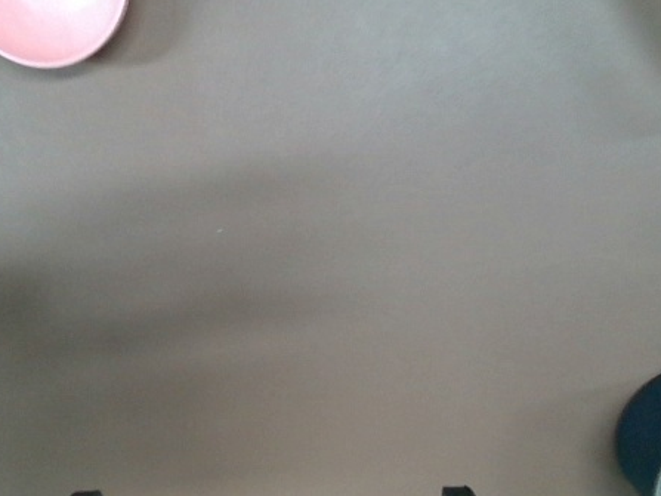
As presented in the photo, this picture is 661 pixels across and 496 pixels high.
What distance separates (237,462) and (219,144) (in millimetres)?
318

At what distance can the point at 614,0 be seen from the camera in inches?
18.25

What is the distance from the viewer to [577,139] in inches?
19.34

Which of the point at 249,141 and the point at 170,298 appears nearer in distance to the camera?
the point at 249,141

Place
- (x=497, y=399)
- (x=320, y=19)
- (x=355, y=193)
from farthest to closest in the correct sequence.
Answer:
(x=497, y=399) → (x=355, y=193) → (x=320, y=19)

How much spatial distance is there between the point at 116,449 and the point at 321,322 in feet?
0.83

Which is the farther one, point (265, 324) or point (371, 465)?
point (371, 465)

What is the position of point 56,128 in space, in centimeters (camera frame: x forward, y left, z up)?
(48.4, 23.2, 10.1)

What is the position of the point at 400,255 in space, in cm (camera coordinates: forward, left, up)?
(51.5, -6.2, -0.7)

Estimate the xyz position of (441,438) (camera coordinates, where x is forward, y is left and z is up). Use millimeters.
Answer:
(566, -111, -192)

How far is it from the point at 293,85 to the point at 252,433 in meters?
0.33

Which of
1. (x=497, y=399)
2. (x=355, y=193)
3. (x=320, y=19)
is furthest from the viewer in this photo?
(x=497, y=399)

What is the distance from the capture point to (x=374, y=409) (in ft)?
1.83

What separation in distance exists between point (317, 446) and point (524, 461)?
212 millimetres

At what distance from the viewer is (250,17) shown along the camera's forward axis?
46.3 centimetres

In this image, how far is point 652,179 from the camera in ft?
1.64

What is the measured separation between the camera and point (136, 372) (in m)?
0.54

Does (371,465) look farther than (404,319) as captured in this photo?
Yes

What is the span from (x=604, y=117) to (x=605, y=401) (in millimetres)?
272

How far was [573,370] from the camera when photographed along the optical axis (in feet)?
1.80

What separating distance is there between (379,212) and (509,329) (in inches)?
6.58

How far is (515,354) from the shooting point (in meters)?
0.54

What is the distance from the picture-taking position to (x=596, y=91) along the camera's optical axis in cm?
48.1
